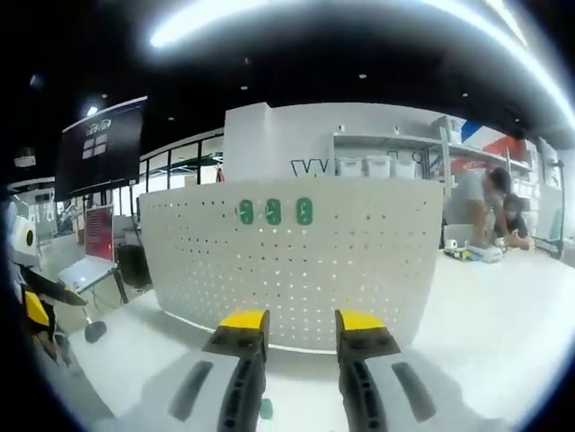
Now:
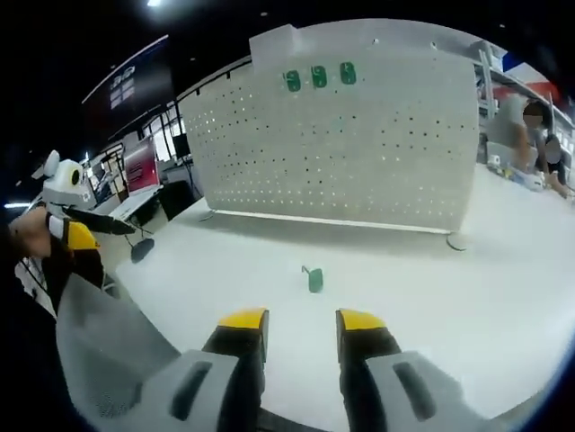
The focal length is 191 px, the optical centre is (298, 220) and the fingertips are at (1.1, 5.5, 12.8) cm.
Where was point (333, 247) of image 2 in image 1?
[285, 374]
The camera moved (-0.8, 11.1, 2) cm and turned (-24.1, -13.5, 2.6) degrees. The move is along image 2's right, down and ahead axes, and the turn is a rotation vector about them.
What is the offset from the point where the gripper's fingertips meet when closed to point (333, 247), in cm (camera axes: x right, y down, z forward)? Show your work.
In image 1: (285, 374)
Lens distortion: too large to triangulate
Depth ≈ 36.5 cm
Right of the camera = (x − centre x) × depth ÷ focal length = (333 − 298) × 36.5 ÷ 191 = 6.7 cm
Down from the camera = (y − centre y) × depth ÷ focal length = (247 − 220) × 36.5 ÷ 191 = 5.2 cm
Offset = (right, down, depth) − fingertips = (6.7, 5.2, 36.5) − (1.1, 5.5, 12.8) = (5.6, -0.3, 23.7) cm
If I closed now, would that point be between the fingertips? no
